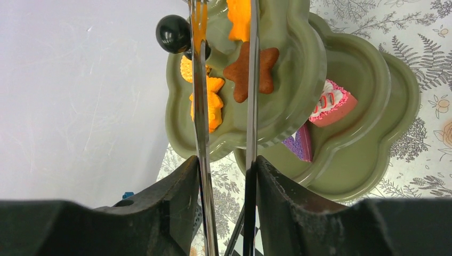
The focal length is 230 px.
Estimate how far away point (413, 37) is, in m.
0.329
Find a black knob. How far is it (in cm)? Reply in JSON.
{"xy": [172, 33], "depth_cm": 17.4}
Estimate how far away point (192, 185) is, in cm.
11.1
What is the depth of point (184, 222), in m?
0.093
